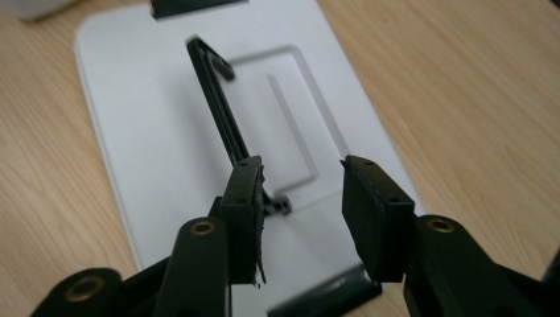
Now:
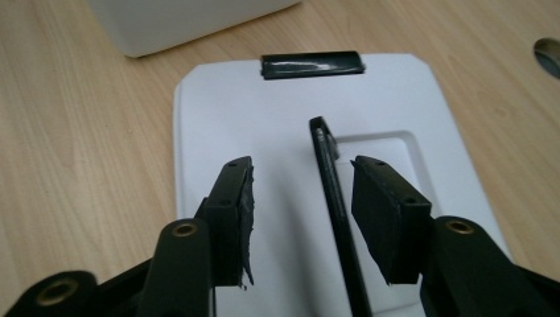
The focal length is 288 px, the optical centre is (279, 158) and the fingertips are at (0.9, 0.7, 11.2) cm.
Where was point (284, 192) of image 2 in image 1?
[195, 113]
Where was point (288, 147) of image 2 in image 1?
[185, 77]
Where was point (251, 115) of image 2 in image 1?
[151, 53]
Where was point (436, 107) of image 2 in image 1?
[316, 20]
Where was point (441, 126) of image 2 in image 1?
[323, 36]
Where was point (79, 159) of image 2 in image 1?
[3, 123]
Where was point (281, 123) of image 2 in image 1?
[176, 57]
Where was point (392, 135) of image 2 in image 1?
[281, 51]
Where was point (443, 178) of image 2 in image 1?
[329, 81]
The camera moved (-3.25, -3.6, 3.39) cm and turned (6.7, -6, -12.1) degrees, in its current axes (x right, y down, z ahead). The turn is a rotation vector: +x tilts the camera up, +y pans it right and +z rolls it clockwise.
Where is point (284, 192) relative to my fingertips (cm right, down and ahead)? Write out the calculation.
Match in image 1: (195, 113)
Lens distortion: small
Corrected for the turn = (195, 113) rotated by (-6.7, 6, 12.1) degrees = (235, 135)
Shift in y = 135 - 192 = -57 px
Pixels from centre = 135 - 158 = -23 px
Depth = (focal length * move down - pixels from centre * move ahead) / shift = (288 * (-3.6) - (-23) * 3.39) / (-57) = (-1036.8 - (-77.97)) / (-57) = -958.83 / (-57) = 16.8 cm
Right of the camera = (x - centre x) * depth / focal length = (284 - 279) * 16.8 / 288 = 0.3 cm
Down from the camera = (y - centre y) * depth / focal length = (192 - 158) * 16.8 / 288 = 2.0 cm
From the fingertips = (right, down, depth) - fingertips = (0.3, 2.0, 16.8) - (0.9, 0.7, 11.2) = (-0.6, 1.3, 5.6) cm
Would closing now pinch that exact spot? no
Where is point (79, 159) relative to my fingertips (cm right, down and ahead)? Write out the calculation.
Match in image 1: (3, 123)
Lens distortion: small
Corrected for the turn = (3, 123) rotated by (-6.7, 6, 12.1) degrees = (68, 110)
Shift in y = 110 - 159 = -49 px
Pixels from centre = 110 - 158 = -48 px
Depth = (focal length * move down - pixels from centre * move ahead) / shift = (288 * (-3.6) - (-48) * 3.39) / (-49) = (-1036.8 - (-162.72)) / (-49) = -874.08 / (-49) = 17.8 cm
Right of the camera = (x - centre x) * depth / focal length = (79 - 279) * 17.8 / 288 = -12.4 cm
Down from the camera = (y - centre y) * depth / focal length = (159 - 158) * 17.8 / 288 = 0.1 cm
From the fingertips = (right, down, depth) - fingertips = (-12.4, 0.1, 17.8) - (0.9, 0.7, 11.2) = (-13.3, -0.6, 6.6) cm
Would closing now pinch that exact spot? no
